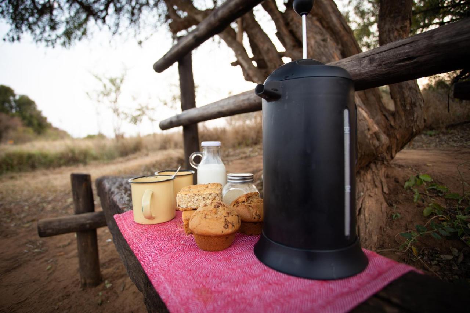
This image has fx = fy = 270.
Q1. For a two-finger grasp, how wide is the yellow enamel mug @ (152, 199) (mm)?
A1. 84 millimeters

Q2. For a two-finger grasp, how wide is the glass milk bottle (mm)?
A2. 67 millimeters

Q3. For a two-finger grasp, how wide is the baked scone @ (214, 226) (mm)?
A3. 78 millimeters

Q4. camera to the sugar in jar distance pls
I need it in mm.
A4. 536 millimeters

